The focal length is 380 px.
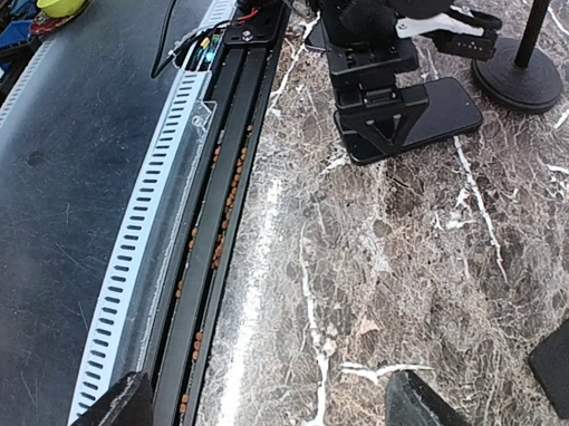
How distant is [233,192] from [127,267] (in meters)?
0.129

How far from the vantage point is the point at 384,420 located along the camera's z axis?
258 millimetres

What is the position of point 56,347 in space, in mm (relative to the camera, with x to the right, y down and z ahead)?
(-228, 138, 323)

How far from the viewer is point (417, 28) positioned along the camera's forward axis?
244 millimetres

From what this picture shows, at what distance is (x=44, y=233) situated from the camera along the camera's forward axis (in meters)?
0.387

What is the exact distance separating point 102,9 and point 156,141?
39.9cm

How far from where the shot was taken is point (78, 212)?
1.278 feet

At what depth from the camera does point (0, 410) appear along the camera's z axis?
0.982ft

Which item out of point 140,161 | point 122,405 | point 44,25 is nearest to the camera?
point 122,405

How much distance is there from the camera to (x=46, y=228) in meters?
0.390

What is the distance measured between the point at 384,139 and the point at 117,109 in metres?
0.339

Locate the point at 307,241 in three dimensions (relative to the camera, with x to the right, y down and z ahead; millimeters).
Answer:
(20, 25, 334)

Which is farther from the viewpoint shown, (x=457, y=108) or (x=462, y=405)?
(x=457, y=108)

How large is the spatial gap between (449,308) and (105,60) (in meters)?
0.557

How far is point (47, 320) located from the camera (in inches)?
13.32

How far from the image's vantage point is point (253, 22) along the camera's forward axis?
0.469 meters

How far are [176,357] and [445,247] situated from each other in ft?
0.818

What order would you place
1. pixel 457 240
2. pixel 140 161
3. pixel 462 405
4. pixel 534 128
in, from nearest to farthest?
pixel 462 405 < pixel 457 240 < pixel 534 128 < pixel 140 161

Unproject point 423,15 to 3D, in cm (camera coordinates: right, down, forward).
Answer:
(7.1, -9.9, 16.7)

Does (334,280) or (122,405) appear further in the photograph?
(334,280)

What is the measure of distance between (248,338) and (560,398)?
26.7cm

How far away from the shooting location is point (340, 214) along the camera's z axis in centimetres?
33.8

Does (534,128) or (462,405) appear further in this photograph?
(534,128)
